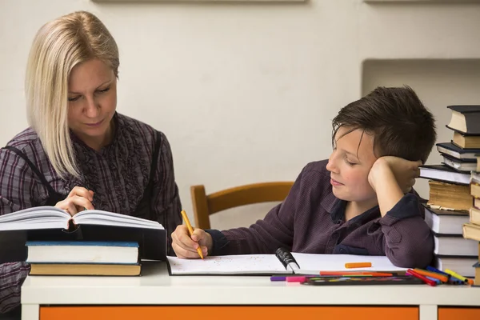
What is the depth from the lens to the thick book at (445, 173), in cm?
310.6
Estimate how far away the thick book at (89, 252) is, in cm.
301.5
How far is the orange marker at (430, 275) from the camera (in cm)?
301.9
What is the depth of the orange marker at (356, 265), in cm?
311.6
